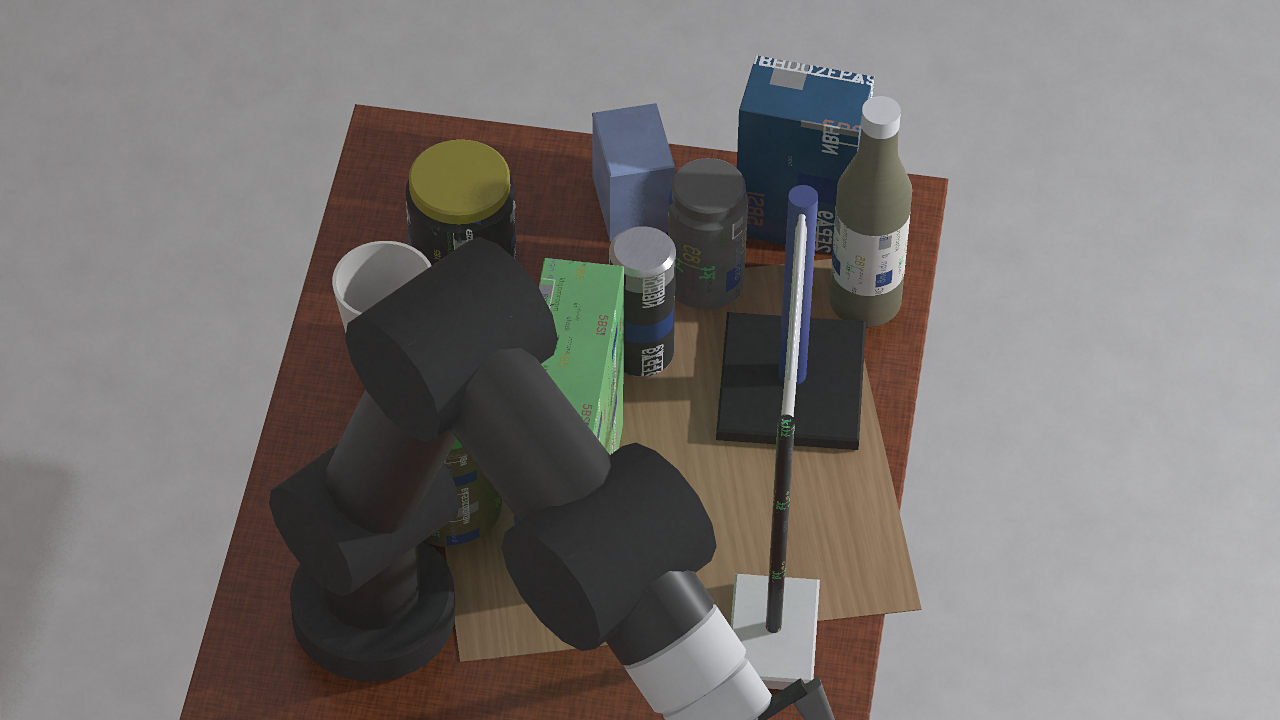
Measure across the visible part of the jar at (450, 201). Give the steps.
Real size ≈ 8.9 cm
Endpoints: (406, 205), (514, 197)
Size in the image = √((514 - 406)² + (205 - 197)²) = 108 px
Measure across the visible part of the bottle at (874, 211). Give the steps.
Real size ≈ 5.8 cm
Endpoints: (836, 208), (909, 214)
Size in the image = √((909 - 836)² + (214 - 208)²) = 73 px
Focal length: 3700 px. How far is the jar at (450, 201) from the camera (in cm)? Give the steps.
Distance from the camera = focal length · real size / size in the image = 3700 · 8.9 / 108 = 304.9 cm
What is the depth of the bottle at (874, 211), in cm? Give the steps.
Distance from the camera = focal length · real size / size in the image = 3700 · 5.8 / 73 = 294.0 cm
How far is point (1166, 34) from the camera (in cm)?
419.3
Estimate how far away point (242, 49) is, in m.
4.17
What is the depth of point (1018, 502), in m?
3.78
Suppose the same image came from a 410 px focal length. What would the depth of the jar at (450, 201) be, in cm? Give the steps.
Distance from the camera = focal length · real size / size in the image = 410 · 8.9 / 108 = 33.8 cm
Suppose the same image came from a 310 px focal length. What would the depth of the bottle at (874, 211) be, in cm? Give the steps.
Distance from the camera = focal length · real size / size in the image = 310 · 5.8 / 73 = 24.6 cm
